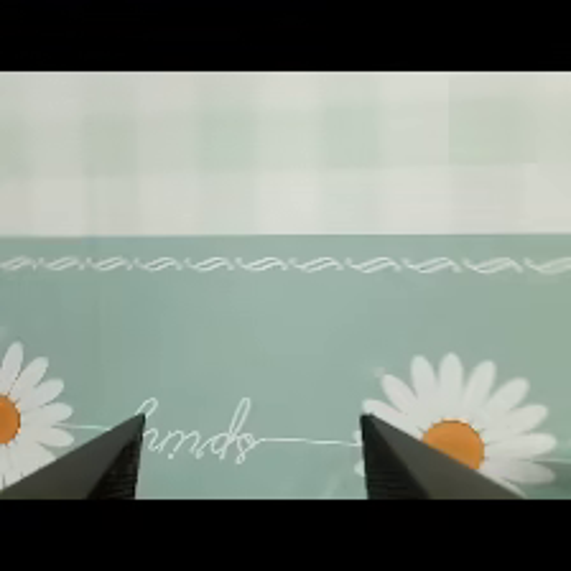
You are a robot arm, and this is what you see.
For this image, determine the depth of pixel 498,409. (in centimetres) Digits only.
36.1
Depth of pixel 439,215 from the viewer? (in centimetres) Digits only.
35.9
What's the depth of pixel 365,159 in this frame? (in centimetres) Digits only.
36.4
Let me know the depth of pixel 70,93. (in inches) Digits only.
15.6
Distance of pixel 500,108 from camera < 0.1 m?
no
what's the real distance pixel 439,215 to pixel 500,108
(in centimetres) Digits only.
7.0
